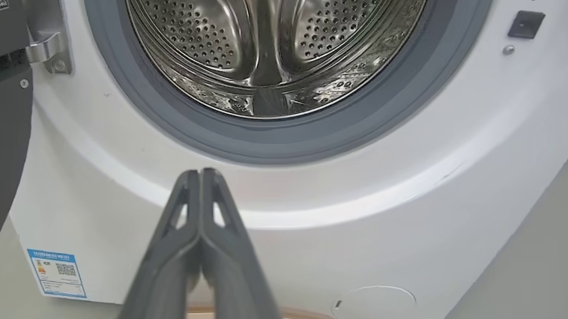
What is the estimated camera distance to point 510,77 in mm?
377

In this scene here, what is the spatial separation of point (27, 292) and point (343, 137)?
1.839 ft

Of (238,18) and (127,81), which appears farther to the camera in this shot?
(238,18)

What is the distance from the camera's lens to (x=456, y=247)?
491mm

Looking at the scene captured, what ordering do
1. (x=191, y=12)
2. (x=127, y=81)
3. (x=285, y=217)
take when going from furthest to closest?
1. (x=191, y=12)
2. (x=285, y=217)
3. (x=127, y=81)

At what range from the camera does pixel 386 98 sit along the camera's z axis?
15.45 inches

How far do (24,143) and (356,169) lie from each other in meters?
0.338

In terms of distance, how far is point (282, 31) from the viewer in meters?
0.718

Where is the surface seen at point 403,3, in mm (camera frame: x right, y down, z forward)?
(202, -269, 681)

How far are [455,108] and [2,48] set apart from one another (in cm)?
40.7

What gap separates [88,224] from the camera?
0.427 m

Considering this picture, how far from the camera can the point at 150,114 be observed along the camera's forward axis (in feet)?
1.197

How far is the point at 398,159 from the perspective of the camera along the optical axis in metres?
0.427

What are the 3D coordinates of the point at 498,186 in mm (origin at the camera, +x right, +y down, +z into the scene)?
(221, 29, 433)

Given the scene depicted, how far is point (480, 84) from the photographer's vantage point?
0.381m

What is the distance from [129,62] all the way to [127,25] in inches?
1.56

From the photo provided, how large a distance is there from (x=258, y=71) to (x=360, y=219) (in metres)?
0.425

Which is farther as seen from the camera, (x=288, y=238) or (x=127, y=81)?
(x=288, y=238)

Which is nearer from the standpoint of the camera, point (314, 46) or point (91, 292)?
point (91, 292)

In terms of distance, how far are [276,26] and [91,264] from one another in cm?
52.8

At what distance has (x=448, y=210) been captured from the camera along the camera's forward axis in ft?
1.475

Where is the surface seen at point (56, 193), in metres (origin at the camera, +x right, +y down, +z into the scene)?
(-0.266, 0.041, 0.394)

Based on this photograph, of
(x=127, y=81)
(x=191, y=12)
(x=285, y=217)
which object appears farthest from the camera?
(x=191, y=12)
